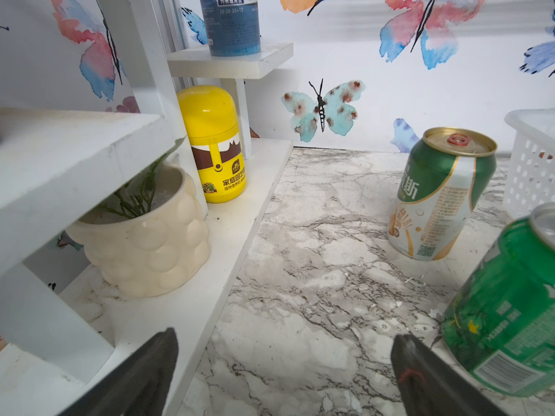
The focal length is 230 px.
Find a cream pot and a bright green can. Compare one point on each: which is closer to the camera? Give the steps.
Cream pot: at (148, 237), depth ≈ 17.1 cm
Bright green can: at (530, 305), depth ≈ 12.0 cm
Comparison: 12.0 < 17.1
Answer: bright green can
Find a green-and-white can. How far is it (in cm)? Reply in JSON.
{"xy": [440, 194], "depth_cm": 19.5}
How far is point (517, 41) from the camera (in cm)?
34.2
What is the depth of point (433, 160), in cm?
19.0
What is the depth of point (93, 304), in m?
0.21
